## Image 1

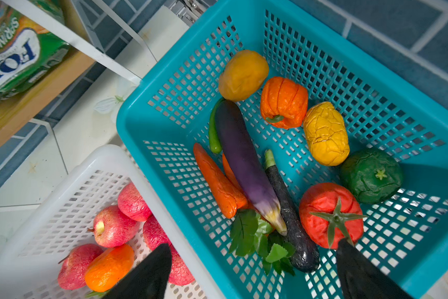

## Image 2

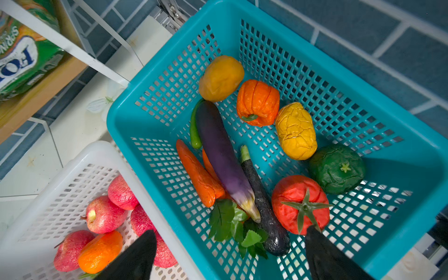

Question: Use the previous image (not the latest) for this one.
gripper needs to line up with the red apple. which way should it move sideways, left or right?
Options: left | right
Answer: left

